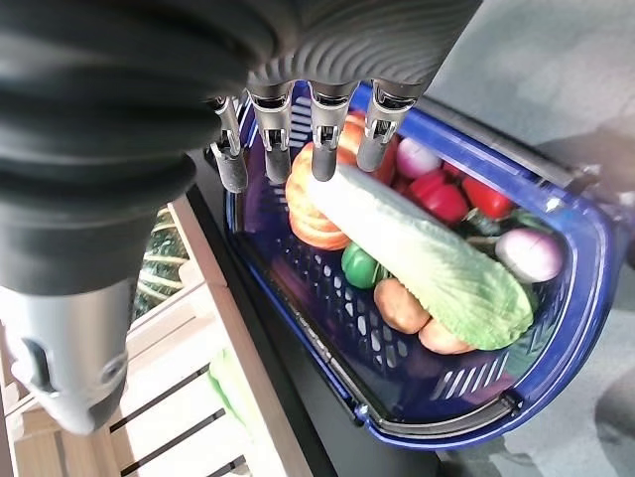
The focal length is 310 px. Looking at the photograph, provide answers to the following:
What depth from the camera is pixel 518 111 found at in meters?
0.562

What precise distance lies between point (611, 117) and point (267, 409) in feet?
2.192

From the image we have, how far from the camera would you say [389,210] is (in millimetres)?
383

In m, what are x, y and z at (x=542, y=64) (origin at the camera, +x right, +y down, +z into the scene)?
(0.409, -0.323, 0.535)

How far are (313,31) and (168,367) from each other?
65.7 cm

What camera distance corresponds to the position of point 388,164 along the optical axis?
463mm

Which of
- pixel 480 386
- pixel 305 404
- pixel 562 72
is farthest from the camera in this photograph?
pixel 562 72

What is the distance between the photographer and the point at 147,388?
0.608 m

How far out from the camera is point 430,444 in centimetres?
31.2

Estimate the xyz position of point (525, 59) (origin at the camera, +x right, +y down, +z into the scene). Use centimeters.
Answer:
(39.0, -33.9, 54.9)

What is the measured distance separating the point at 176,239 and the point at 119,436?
15.41 inches

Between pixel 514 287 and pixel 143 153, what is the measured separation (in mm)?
435

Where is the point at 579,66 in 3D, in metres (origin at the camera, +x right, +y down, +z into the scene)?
(0.448, -0.302, 0.502)

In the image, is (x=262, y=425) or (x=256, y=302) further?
(x=256, y=302)

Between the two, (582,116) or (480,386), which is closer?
(480,386)

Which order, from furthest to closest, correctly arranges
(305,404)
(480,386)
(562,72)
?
(562,72)
(305,404)
(480,386)

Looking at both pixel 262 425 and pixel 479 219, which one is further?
pixel 479 219

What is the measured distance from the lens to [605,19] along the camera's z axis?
0.472 m

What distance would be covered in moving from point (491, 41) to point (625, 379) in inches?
25.10

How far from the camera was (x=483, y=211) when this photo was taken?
42.4cm

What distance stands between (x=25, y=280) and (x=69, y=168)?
21 millimetres

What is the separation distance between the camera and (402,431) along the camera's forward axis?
33.9 centimetres

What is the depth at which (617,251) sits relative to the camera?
0.234 m
